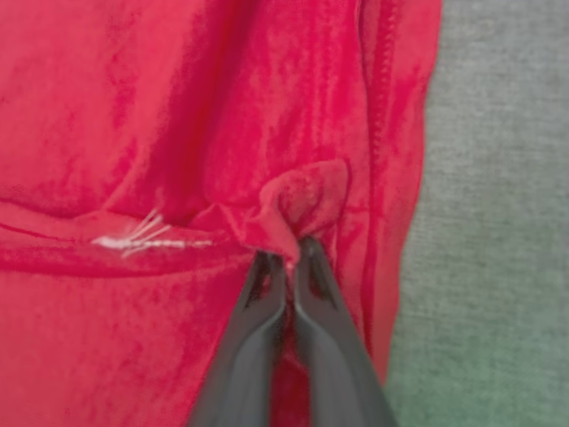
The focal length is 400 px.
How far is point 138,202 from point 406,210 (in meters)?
0.07

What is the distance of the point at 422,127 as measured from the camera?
0.10m

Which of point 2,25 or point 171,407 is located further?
point 2,25

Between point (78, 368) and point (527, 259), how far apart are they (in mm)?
118

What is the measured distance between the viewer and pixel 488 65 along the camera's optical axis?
100mm

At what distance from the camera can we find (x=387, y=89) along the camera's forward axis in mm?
103

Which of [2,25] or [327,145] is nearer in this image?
[327,145]

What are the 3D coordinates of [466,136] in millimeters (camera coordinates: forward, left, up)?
(98, -45, 19)

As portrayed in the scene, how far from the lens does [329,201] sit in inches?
3.82

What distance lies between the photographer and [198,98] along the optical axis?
0.11 meters

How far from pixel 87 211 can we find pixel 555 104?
0.13 m

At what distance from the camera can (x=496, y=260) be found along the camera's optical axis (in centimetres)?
9.2

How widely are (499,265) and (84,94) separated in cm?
12.5

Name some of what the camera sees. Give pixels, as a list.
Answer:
- white thread tuft [141,241]

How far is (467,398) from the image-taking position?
0.289 ft

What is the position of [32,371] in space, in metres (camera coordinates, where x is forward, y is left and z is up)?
(0.109, 0.071, -0.044)

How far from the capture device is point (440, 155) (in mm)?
98
